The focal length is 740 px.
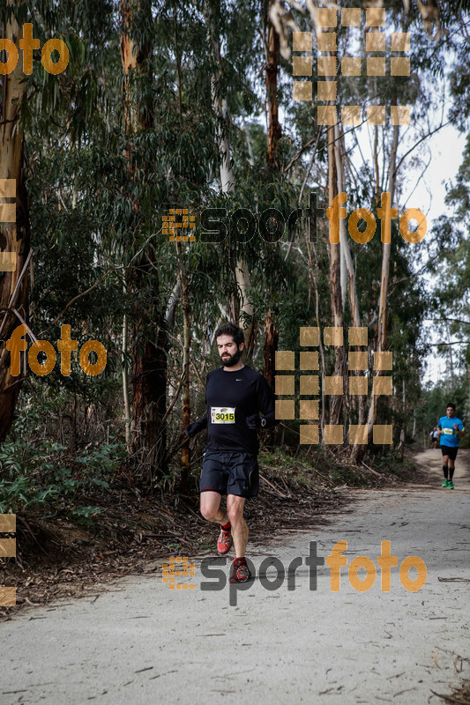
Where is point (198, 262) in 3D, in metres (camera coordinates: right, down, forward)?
(-0.41, -1.03, 8.49)

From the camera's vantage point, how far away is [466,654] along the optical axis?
3635 mm

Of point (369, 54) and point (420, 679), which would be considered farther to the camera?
point (369, 54)

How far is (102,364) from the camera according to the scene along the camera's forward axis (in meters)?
8.62

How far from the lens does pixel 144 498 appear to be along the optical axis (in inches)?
322

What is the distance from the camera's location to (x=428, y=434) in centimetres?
6444

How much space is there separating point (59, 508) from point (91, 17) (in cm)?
613

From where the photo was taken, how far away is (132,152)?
356 inches

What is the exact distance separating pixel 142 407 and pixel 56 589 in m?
4.12

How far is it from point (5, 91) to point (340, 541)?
17.2 feet

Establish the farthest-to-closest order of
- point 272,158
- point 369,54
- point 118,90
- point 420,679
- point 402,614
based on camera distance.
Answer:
point 369,54, point 272,158, point 118,90, point 402,614, point 420,679

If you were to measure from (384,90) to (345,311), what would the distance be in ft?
21.7

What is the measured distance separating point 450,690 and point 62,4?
764cm

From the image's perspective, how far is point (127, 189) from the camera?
352 inches

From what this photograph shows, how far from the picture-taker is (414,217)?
23.9m

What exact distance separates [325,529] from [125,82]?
630 centimetres

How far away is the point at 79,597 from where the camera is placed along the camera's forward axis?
16.4 feet

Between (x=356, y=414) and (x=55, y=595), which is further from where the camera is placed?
(x=356, y=414)

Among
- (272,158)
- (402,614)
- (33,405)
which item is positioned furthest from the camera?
(272,158)

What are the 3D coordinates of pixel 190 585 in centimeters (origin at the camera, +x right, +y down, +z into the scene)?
(-32, 167, 532)

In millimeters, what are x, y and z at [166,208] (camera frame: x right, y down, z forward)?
(-809, -1697, 8734)

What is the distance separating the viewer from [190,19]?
10.7 meters
